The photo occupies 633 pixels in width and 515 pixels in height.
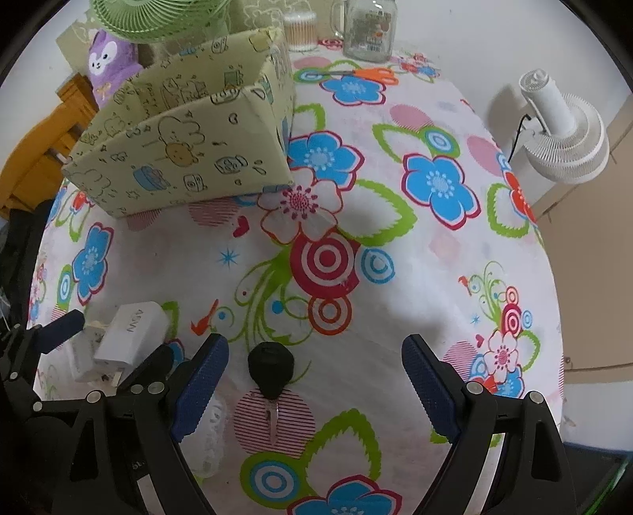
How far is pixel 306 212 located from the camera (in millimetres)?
188

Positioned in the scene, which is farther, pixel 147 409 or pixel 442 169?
pixel 442 169

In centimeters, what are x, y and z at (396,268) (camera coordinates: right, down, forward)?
(5.9, -0.2, 17.0)

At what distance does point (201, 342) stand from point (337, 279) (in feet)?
0.36

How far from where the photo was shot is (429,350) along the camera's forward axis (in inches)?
3.74

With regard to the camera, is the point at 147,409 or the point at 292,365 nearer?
the point at 147,409

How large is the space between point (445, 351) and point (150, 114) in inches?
15.77

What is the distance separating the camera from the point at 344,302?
0.17m

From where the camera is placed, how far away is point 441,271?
16.8 cm

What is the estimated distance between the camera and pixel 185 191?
6.77 inches

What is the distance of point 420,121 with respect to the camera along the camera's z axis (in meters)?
0.22

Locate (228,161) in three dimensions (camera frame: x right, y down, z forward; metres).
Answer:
(-0.058, -0.074, 0.145)

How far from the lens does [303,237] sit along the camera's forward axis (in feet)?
0.59

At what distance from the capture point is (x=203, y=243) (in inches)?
7.25

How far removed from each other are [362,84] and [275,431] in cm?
38.0

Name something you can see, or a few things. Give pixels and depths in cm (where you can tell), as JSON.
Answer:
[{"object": "black key", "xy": [271, 363], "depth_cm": 14.8}, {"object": "glass jar", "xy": [368, 31]}, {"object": "green fan", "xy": [154, 19]}, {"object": "white fan", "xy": [561, 131]}]

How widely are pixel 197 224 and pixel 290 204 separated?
0.271 feet
